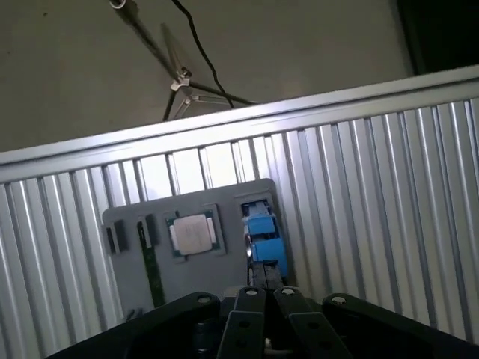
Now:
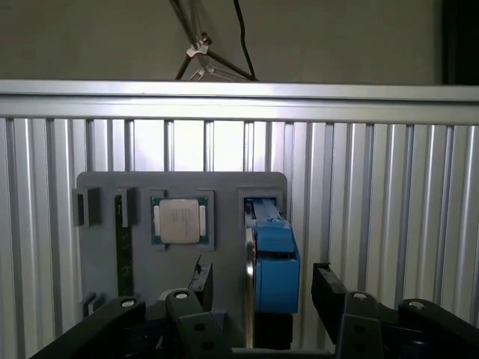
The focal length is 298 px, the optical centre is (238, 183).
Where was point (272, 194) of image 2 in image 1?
[263, 196]
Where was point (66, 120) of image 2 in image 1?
[85, 170]
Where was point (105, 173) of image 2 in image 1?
[125, 207]
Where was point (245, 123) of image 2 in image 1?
[232, 144]
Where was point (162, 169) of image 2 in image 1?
[170, 194]
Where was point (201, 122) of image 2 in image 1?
[195, 149]
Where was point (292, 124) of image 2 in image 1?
[270, 137]
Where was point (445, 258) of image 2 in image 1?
[422, 222]
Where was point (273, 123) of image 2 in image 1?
[254, 139]
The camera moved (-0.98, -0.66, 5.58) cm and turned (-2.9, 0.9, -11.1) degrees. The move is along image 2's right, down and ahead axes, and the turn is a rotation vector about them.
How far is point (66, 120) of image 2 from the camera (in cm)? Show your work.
Same point in image 1: (85, 170)
Lens distortion: small
Corrected for the turn = (85, 170) rotated by (2.9, -0.9, 11.1) degrees = (85, 125)
Disparity in x = 85 − 66 = 19 px
Pixels from centre = 85 − 238 = -153 px
Depth = (focal length × move right − pixels from centre × move ahead) ÷ disparity = (298 × (-0.98) − (-153) × 5.58) ÷ 19 = (-292.04 − (-853.74)) ÷ 19 = 561.7 ÷ 19 = 29.6 cm
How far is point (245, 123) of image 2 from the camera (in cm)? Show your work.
Same point in image 1: (232, 144)
Lens distortion: small
Corrected for the turn = (232, 144) rotated by (2.9, -0.9, 11.1) degrees = (236, 128)
Disparity in x = 236 − 245 = -9 px, too small to triangulate
Depth ≈ 29.1 cm
